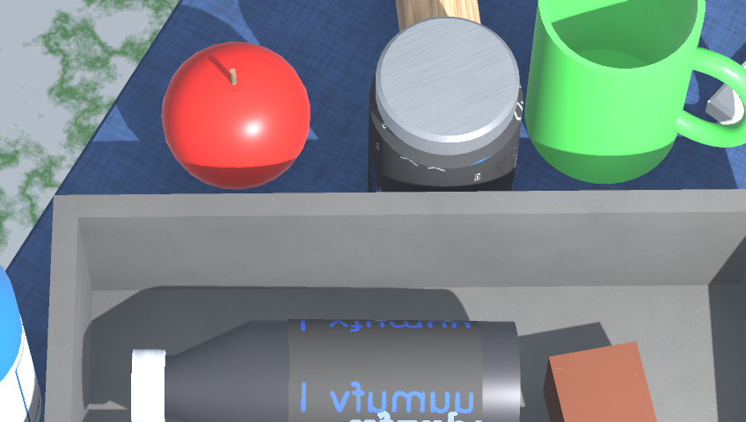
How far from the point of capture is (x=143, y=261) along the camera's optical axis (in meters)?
1.161

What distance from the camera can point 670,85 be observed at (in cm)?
114.9

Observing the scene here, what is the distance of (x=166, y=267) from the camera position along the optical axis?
1.166 metres

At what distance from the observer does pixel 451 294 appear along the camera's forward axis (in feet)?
3.894

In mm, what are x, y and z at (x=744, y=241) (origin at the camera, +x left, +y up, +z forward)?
(-155, -13, 1151)

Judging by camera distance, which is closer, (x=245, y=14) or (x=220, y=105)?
(x=220, y=105)

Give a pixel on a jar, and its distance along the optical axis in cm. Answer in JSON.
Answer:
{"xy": [444, 110], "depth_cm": 111.2}

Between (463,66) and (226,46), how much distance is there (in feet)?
0.388

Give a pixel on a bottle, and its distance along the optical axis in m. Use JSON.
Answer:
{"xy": [335, 374], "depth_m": 1.090}

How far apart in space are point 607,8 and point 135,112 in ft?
0.702

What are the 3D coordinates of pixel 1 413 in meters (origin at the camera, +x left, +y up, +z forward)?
(0.144, -0.079, 1.068)

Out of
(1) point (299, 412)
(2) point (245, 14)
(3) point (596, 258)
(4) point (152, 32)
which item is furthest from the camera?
(4) point (152, 32)

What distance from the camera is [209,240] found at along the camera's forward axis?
114.3 centimetres

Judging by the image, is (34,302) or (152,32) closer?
(34,302)

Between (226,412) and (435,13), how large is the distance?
0.215m

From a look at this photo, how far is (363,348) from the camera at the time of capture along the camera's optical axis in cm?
109.6

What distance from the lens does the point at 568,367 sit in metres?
1.133

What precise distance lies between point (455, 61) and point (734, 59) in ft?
0.581

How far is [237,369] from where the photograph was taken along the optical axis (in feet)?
3.580
